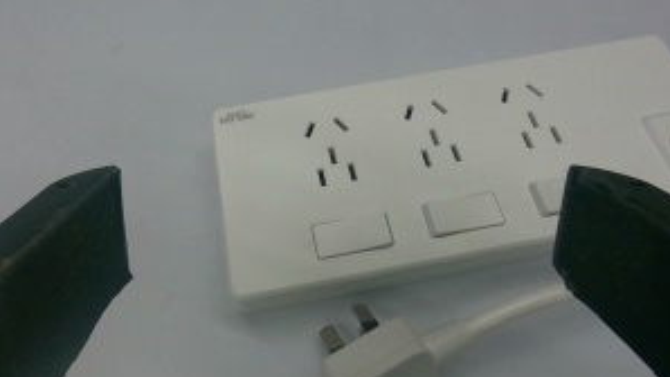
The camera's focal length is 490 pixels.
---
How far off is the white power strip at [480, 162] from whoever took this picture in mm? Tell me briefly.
Looks like 204 millimetres.
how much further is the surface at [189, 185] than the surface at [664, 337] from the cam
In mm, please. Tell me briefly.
Around 145 millimetres deeper.
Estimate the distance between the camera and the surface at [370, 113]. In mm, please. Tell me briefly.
Close to 214 millimetres.
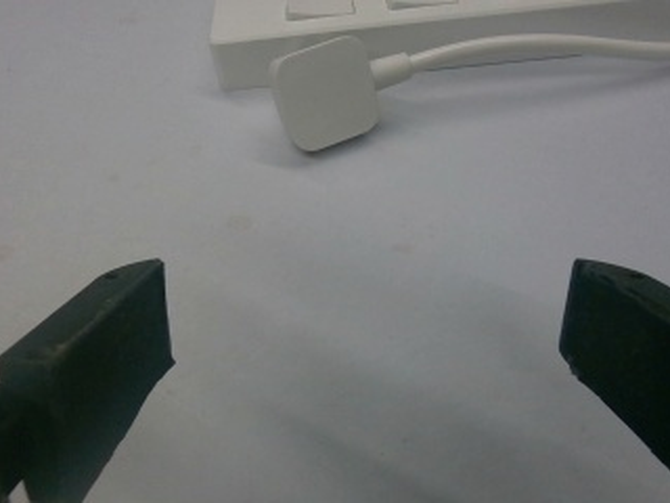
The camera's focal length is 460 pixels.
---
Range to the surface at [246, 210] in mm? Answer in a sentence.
That's 170 millimetres.
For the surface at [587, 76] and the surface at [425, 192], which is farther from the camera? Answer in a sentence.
The surface at [587, 76] is the more distant one.
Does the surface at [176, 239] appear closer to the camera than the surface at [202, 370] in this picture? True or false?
false
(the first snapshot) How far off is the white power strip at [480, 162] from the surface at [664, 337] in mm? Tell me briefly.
Roughly 130 millimetres in a straight line.
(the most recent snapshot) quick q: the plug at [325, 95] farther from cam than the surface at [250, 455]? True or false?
true
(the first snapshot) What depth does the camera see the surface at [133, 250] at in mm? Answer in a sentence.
The camera is 210 millimetres from the surface at [133, 250].
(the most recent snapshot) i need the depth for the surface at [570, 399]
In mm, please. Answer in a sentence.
It's roughly 125 millimetres from the lens.
